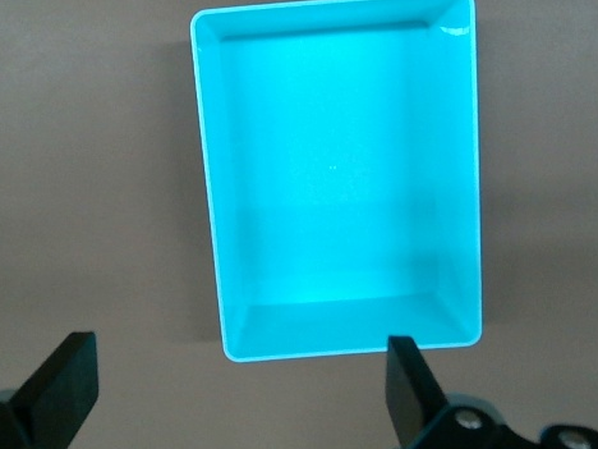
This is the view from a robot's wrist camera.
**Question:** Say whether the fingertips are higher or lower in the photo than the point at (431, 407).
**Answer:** higher

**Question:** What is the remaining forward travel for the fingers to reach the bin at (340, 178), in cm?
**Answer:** 32.5cm

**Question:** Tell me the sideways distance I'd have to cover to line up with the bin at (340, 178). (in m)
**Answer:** right 0.074m

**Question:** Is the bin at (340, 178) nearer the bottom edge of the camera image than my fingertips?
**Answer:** no

